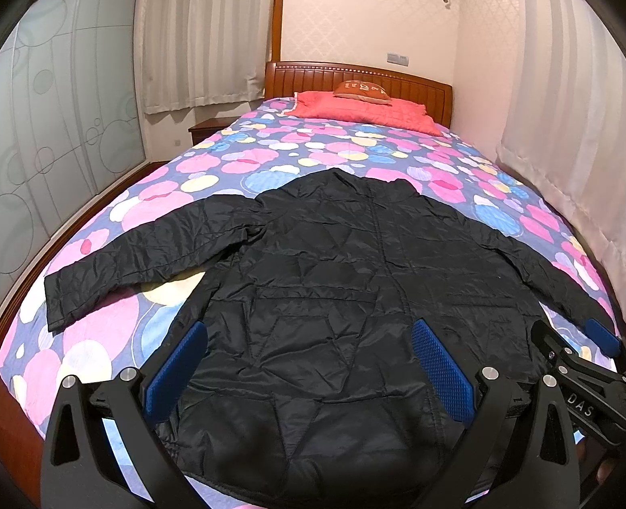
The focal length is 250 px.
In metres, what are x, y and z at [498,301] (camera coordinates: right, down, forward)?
(0.274, 0.069, 0.286)

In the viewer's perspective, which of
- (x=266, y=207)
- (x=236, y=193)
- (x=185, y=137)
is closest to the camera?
(x=266, y=207)

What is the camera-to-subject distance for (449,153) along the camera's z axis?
3.152 feet

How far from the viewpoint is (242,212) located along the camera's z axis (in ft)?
1.282

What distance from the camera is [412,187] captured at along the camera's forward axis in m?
0.529

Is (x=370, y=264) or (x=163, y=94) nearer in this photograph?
(x=370, y=264)

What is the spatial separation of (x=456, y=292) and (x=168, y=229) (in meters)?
0.455

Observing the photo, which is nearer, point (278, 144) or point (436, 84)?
point (278, 144)

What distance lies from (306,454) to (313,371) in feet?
0.265

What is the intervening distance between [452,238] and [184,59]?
2.223 m

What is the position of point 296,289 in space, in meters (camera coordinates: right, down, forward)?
(-0.018, 0.039, 0.282)

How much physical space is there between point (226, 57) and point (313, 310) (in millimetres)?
2060

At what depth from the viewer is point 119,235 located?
1.221 ft

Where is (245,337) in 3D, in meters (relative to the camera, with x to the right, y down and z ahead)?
(-0.069, 0.086, 0.239)

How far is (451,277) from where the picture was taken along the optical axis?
334 mm

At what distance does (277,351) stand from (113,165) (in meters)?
2.357

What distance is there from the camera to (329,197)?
463 millimetres

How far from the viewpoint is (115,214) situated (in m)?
0.426

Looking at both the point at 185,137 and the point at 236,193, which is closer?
the point at 236,193

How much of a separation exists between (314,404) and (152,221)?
40.2 cm

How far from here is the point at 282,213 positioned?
1.371 ft

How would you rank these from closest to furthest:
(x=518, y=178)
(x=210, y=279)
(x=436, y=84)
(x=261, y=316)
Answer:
(x=261, y=316) → (x=210, y=279) → (x=518, y=178) → (x=436, y=84)

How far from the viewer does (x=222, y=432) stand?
156 millimetres
